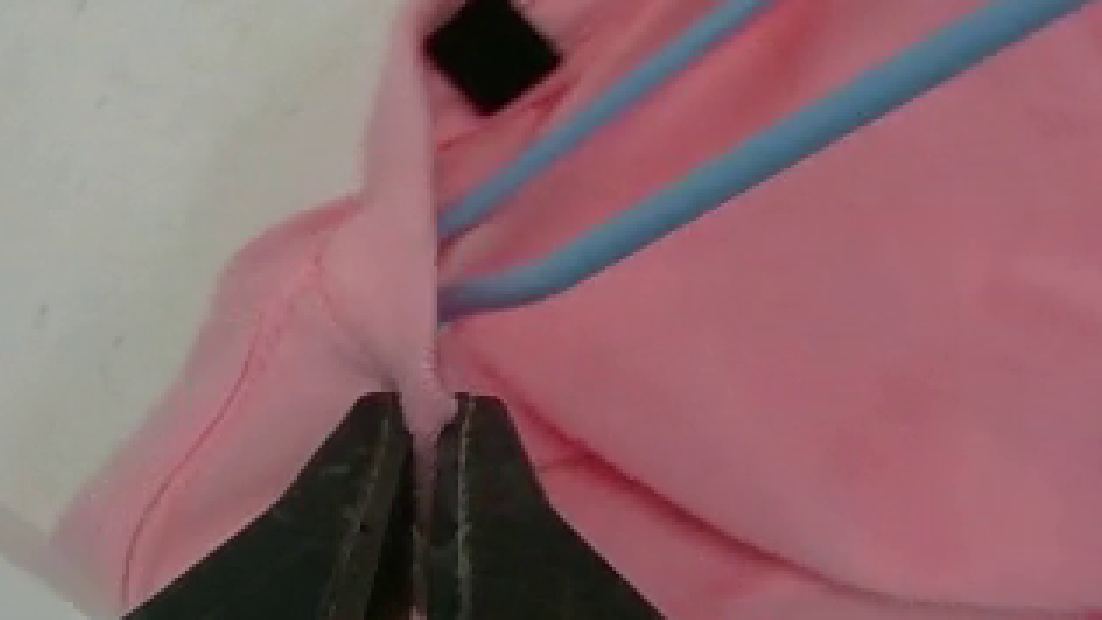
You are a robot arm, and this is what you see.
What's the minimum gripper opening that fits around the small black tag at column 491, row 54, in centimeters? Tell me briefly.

For the small black tag at column 491, row 54, the width is 1.7cm.

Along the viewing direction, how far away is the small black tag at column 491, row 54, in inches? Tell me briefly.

The distance between the lens and the small black tag at column 491, row 54 is 8.4in.

